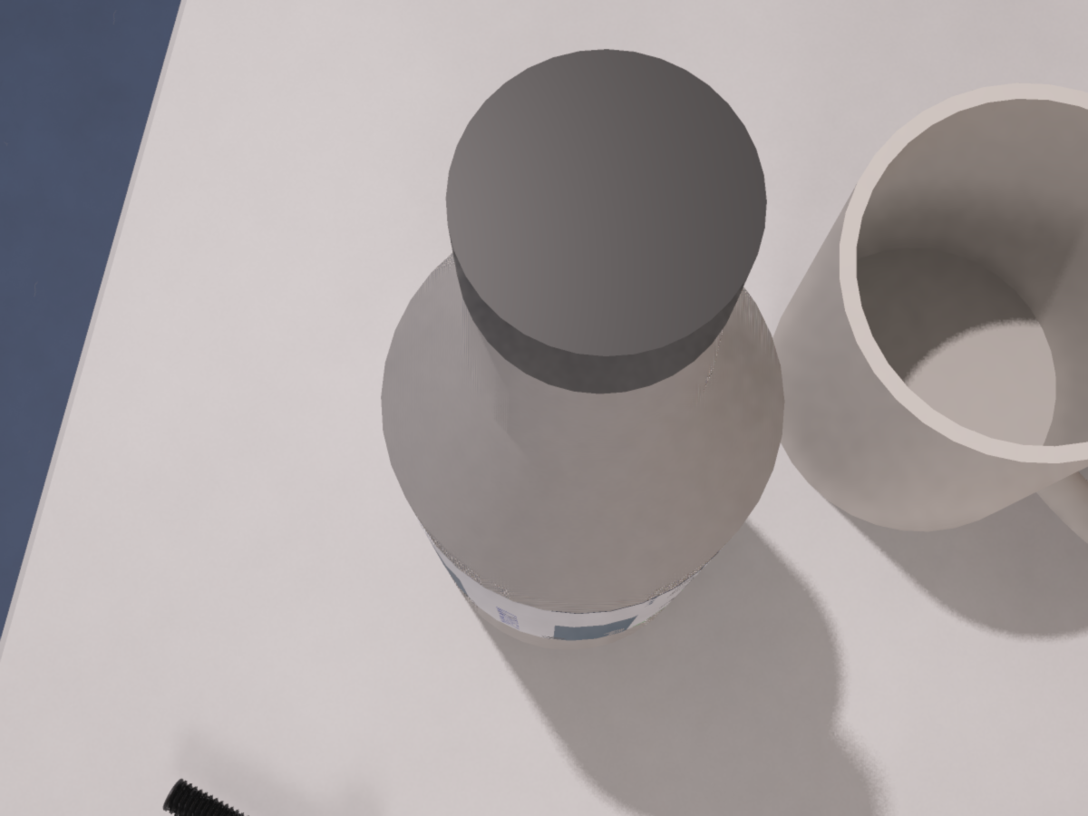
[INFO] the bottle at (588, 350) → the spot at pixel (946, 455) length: 16 centimetres.
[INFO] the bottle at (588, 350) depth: 15 centimetres.
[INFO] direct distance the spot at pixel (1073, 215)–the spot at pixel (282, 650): 20 centimetres.
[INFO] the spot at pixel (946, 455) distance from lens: 30 centimetres.
